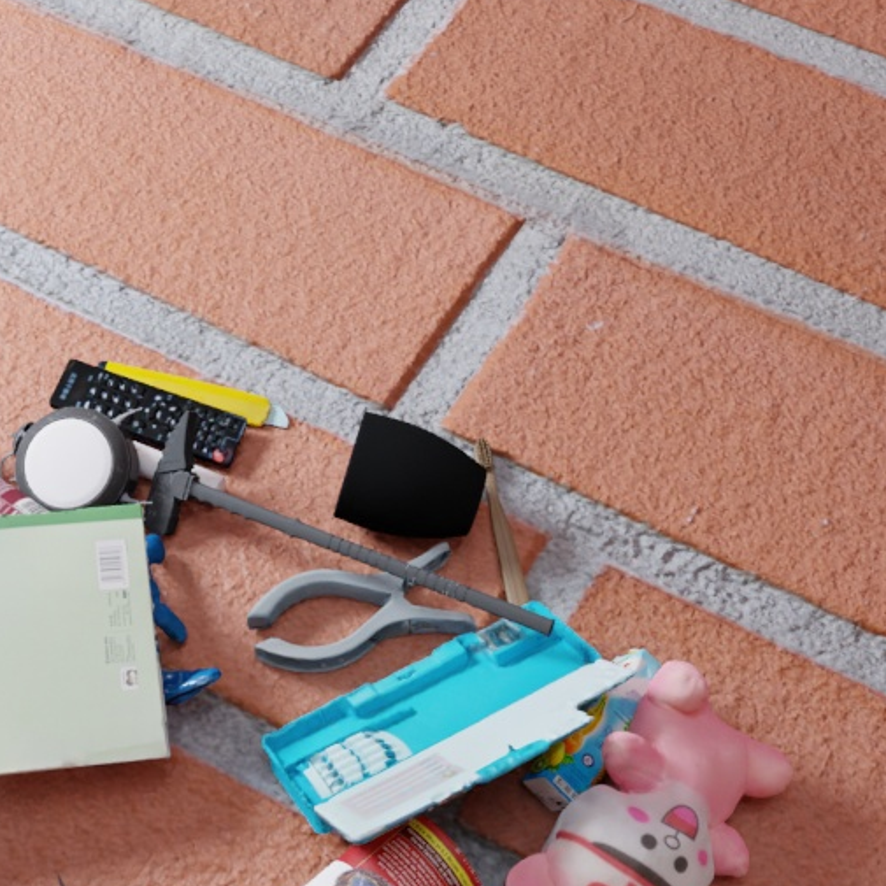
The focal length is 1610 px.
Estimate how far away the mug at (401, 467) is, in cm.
121.1
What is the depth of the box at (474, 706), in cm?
106.6
